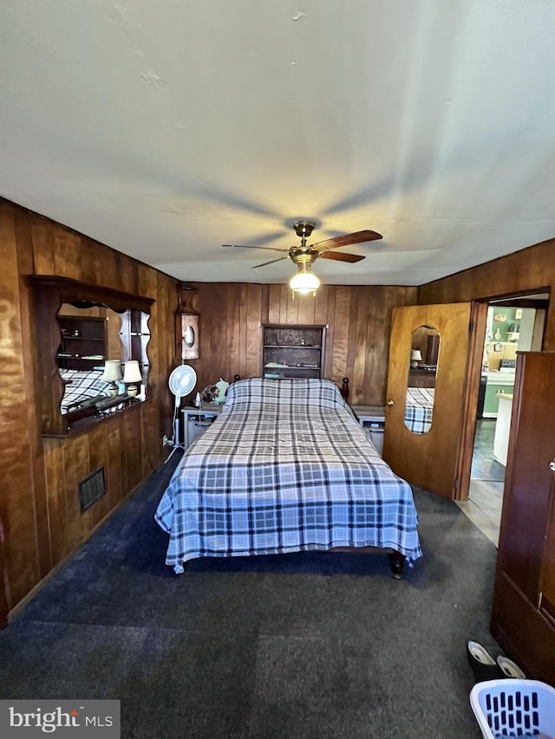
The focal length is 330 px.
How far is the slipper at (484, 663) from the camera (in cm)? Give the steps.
Edges: (472, 640), (487, 680)
Actual span parallel to the image plane: about 20.3 cm
Apparent span = sqrt((487 - 472)^2 + (680 - 640)^2) = 43 px
Distance from the camera = focal length * actual span / apparent span = 330 * 20.3 / 43 = 155.8 cm
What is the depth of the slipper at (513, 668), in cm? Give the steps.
Edges: (498, 655), (522, 679)
Actual span parallel to the image plane: about 15.7 cm
Apparent span = sqrt((522 - 498)^2 + (679 - 655)^2) = 34 px
Distance from the camera = focal length * actual span / apparent span = 330 * 15.7 / 34 = 152.4 cm
